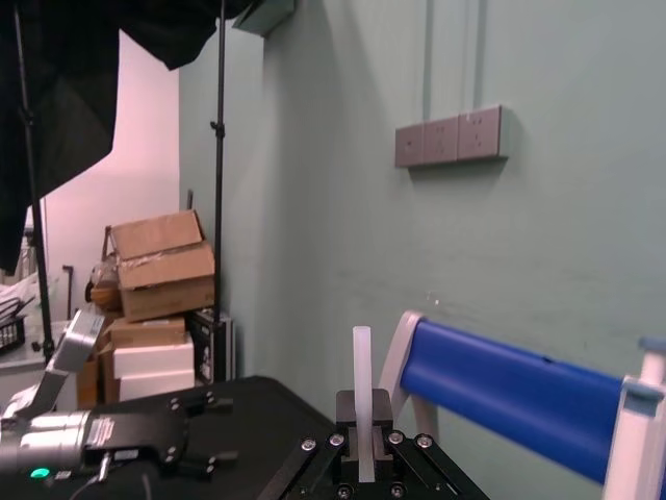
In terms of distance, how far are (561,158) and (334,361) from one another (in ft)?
2.69

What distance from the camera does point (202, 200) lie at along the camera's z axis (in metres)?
2.24

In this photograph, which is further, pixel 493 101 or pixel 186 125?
pixel 186 125

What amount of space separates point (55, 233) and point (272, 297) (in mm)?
1579

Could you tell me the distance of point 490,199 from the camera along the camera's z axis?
0.77 m

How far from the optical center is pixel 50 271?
2313 mm

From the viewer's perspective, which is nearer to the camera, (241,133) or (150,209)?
(241,133)

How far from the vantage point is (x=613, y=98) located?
0.59 meters

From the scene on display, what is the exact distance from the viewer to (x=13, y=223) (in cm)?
110.3

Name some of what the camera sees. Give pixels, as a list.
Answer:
- stirring rod (361, 366)

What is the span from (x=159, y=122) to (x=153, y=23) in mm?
1517

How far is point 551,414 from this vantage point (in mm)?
294

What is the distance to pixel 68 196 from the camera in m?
2.31

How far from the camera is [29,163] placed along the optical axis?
3.420 ft

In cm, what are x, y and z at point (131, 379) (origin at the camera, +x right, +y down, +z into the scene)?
(-83.5, 50.0, 165.4)

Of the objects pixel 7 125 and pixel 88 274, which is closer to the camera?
pixel 7 125

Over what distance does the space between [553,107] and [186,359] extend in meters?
1.61

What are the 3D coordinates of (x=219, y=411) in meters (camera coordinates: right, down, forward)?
(-0.144, 0.190, 0.499)
